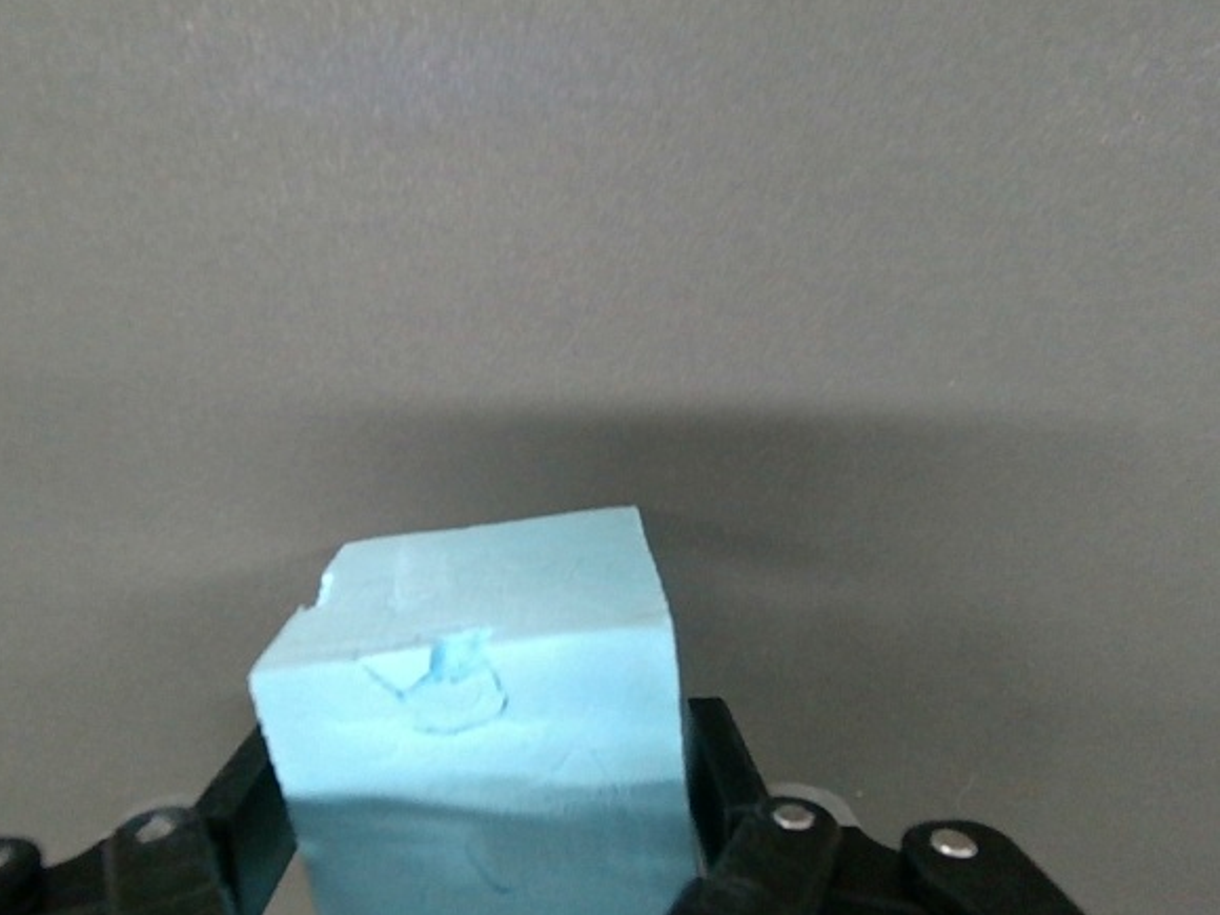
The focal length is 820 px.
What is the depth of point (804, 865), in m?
0.100
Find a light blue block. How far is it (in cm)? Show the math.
Position in the image: (470, 707)
Endpoints: (279, 774), (679, 723)
Size in pixels = sqrt((679 - 279)^2 + (774 - 723)^2) = 403 px
Real size: about 5.9 cm
Depth = focal length * real size / size in pixels = 820 * 5.9 / 403 = 12.0 cm
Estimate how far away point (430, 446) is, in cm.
16.4
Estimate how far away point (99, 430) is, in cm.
16.4
